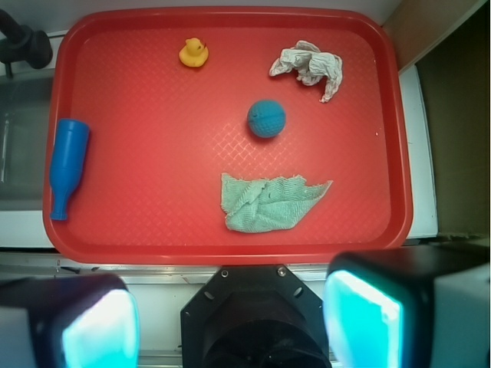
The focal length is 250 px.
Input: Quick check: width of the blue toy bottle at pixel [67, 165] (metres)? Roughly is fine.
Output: 0.03 metres
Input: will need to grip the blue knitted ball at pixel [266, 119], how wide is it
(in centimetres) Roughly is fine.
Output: 4 centimetres
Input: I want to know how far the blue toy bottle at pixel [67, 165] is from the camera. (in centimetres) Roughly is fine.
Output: 27 centimetres
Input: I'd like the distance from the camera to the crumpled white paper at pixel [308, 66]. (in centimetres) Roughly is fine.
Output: 29 centimetres
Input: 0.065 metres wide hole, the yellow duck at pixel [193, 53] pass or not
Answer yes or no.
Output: yes
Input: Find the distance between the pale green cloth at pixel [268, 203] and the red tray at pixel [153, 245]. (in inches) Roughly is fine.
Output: 5 inches
